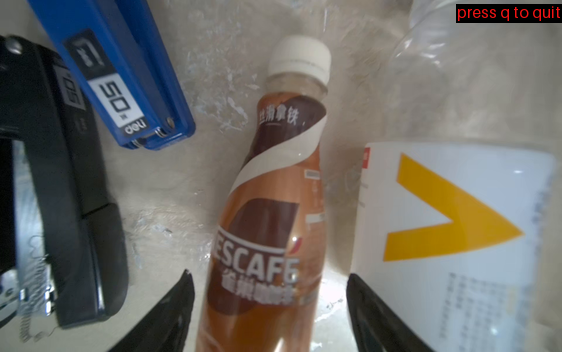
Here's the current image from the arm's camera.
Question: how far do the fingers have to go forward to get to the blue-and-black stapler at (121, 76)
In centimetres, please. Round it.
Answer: 3

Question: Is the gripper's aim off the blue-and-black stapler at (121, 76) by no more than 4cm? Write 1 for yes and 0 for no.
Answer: 0

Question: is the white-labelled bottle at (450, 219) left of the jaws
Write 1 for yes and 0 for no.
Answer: 0

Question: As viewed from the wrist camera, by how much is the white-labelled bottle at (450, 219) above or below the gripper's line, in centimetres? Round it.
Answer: up by 4

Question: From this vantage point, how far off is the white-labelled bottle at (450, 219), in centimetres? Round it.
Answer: 7

